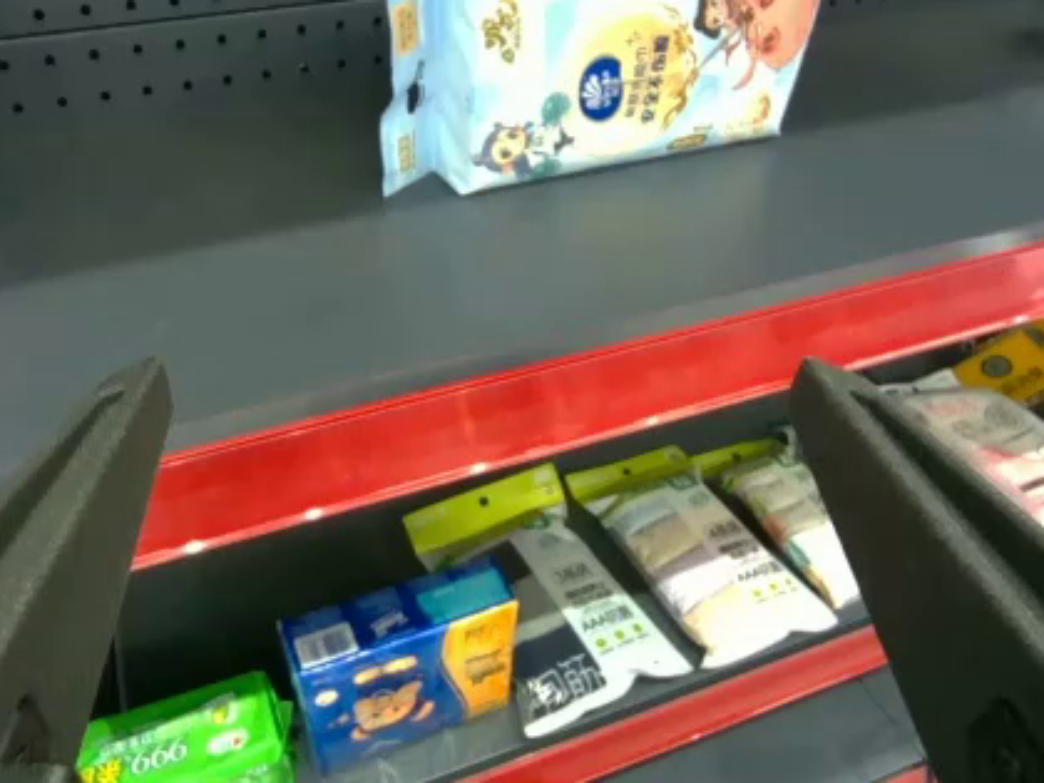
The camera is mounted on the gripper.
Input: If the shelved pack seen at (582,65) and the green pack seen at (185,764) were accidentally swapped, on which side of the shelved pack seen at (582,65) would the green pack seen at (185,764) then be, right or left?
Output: right
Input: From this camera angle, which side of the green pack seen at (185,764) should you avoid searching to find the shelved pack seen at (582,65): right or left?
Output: left
